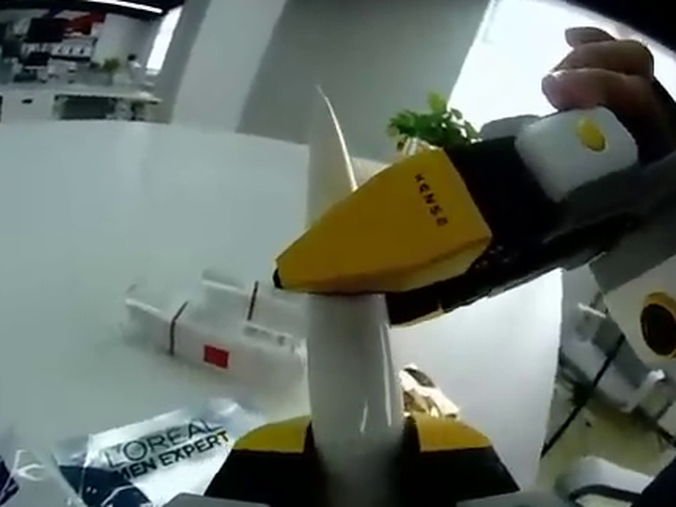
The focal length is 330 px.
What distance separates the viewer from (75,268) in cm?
20.7

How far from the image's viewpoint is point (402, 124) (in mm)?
1074

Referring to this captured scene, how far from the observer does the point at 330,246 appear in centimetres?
7.5

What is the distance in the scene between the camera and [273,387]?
0.614 feet

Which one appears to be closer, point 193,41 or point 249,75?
point 193,41

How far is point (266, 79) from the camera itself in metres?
3.259

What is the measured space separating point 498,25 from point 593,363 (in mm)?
2500

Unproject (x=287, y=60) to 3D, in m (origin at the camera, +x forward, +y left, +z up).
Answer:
(3.087, 0.566, 2.063)

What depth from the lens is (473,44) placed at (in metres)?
2.089

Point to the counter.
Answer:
(28, 263)

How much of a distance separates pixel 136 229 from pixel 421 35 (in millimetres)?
2855

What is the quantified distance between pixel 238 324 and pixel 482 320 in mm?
307

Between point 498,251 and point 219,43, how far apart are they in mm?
2914

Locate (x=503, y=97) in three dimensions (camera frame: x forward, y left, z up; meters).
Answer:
(2.081, -1.224, 1.192)

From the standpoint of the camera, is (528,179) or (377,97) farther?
(377,97)

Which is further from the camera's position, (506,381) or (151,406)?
(506,381)

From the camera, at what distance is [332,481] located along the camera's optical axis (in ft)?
0.254

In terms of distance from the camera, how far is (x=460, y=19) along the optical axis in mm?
2090
